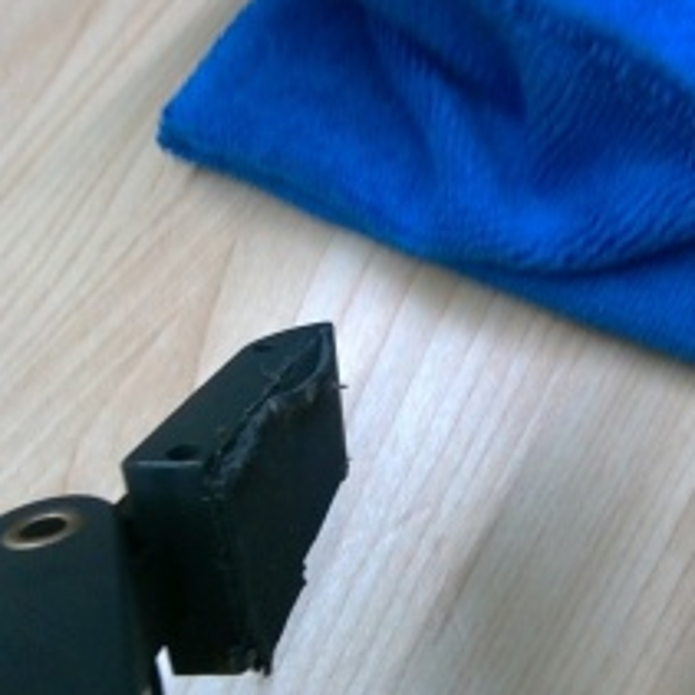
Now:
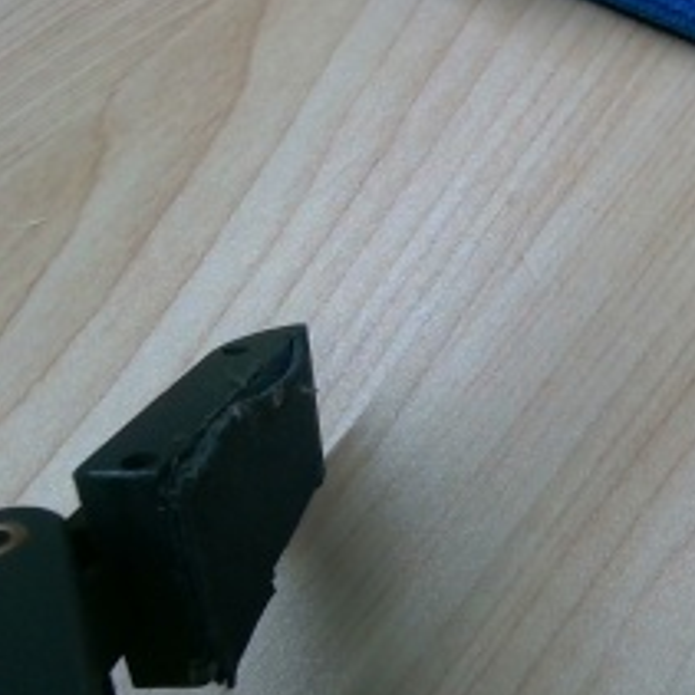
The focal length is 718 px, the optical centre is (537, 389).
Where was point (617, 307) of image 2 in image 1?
[542, 667]
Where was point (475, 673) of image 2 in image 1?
out of view
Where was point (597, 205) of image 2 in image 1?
[520, 544]
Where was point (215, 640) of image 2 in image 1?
on the gripper
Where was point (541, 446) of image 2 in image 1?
out of view
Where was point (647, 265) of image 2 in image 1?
[570, 613]
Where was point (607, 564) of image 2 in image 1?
out of view
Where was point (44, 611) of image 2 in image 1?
on the gripper
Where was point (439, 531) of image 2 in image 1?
out of view
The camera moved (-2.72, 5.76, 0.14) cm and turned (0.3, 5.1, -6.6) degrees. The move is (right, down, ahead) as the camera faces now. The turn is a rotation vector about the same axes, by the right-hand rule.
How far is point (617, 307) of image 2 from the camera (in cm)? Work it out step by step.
Match in image 1: (542, 667)
Lens distortion: small
Corrected for the turn = (542, 667) rotated by (-0.3, -5.1, 6.6) degrees = (446, 668)
Disparity in y = 668 - 307 = 361 px
Pixels from centre = 668 - 389 = 279 px
Depth = (focal length · move down - pixels from centre · move ahead) / disparity = (718 · 5.76 - 279 · 0.14) / 361 = (4135.68 - 39.06) / 361 = 4096.62 / 361 = 11.3 cm
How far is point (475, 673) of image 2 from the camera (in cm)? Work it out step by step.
Match in image 1: out of view, so can't triangulate
Depth ≈ 9.1 cm
